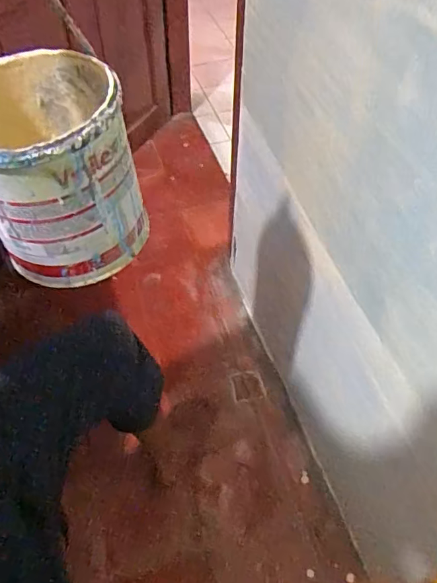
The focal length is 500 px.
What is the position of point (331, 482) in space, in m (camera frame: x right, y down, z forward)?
(0.236, 0.400, 1.053)

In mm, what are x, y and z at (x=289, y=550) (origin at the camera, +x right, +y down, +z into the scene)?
(138, 505, 973)

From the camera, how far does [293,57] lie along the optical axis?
0.769 meters

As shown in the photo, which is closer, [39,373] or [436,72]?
[436,72]

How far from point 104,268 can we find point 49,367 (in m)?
0.414

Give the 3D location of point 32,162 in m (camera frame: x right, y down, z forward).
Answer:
(-0.159, -0.111, 0.416)

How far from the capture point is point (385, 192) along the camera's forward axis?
2.023 feet

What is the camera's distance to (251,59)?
0.913 meters

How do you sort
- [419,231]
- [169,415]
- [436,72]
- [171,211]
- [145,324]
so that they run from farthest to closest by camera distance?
[171,211], [145,324], [169,415], [419,231], [436,72]

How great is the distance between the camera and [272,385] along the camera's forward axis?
1.197 meters

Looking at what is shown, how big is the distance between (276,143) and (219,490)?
2.346 feet

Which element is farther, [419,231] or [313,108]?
[313,108]

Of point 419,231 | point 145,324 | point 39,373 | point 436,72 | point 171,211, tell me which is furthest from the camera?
point 171,211

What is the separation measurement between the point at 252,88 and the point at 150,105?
677 mm

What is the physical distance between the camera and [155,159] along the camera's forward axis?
1611mm

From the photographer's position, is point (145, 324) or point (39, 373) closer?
point (39, 373)

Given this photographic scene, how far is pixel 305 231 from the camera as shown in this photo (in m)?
0.862

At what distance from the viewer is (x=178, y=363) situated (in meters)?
1.242

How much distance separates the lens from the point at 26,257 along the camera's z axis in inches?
20.89

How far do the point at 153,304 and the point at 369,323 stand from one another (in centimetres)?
70.9

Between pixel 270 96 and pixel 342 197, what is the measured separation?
0.946ft

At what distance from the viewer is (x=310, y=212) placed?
825 millimetres

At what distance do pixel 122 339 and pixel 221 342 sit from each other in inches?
15.04
